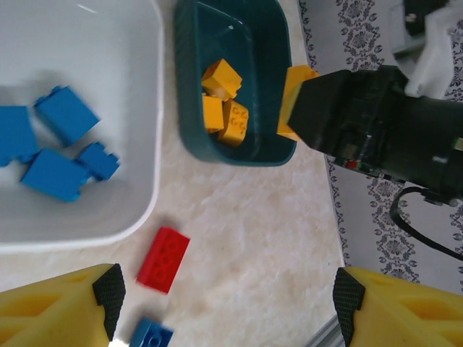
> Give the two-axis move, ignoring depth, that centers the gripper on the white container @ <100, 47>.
left: 0.135 meters and up: 0.063 meters
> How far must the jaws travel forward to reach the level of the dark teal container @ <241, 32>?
about 0.418 meters
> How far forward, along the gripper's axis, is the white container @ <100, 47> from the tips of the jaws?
about 0.253 meters
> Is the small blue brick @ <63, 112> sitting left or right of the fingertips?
left
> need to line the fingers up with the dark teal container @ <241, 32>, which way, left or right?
right
